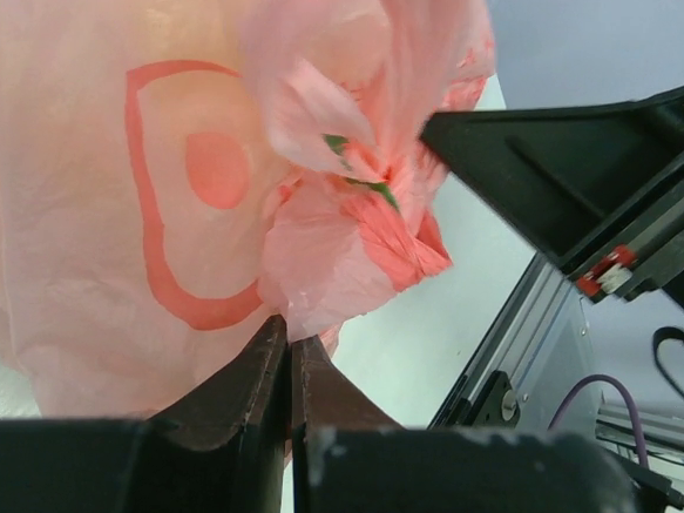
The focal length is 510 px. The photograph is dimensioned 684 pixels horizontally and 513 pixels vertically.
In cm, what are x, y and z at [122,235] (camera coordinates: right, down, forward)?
(-10.0, -1.0, 22.5)

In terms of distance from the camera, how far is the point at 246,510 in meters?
0.067

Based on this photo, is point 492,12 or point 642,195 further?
point 492,12

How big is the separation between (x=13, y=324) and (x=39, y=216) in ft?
0.148

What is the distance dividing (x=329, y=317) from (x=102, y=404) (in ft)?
0.468

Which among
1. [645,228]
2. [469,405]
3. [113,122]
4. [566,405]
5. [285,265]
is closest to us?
[285,265]

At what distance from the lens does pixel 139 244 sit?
0.230 metres

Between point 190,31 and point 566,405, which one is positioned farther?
point 566,405

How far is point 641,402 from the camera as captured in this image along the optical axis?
2.317 ft

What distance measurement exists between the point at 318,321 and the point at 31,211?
0.144 meters

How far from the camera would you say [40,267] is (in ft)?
0.659

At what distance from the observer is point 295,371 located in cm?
10.3

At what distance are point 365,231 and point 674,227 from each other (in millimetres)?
110

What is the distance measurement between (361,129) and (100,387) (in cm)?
16.4

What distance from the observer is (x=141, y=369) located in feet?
0.740

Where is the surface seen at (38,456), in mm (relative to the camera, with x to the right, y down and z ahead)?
(-19, 13, 30)

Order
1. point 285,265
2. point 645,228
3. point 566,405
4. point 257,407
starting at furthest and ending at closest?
1. point 566,405
2. point 645,228
3. point 285,265
4. point 257,407

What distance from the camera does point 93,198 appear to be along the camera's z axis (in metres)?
0.216

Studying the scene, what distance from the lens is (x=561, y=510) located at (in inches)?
1.18

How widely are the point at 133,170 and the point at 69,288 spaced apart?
0.060 m

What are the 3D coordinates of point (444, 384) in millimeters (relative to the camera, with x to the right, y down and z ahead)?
(86, 108, 433)

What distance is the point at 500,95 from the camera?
487 millimetres
